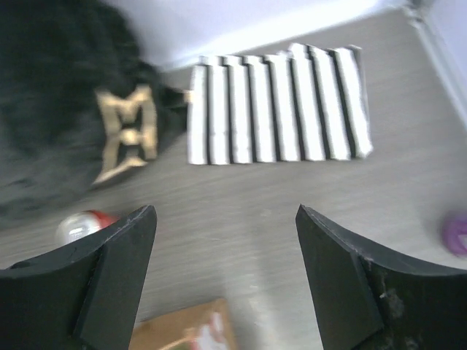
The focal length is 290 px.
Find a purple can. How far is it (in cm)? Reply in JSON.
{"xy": [454, 230], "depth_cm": 38.1}
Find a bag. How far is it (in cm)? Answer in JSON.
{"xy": [90, 113], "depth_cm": 34.6}
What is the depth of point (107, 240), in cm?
9.7
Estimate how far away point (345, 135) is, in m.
0.449
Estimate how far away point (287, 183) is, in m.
0.457
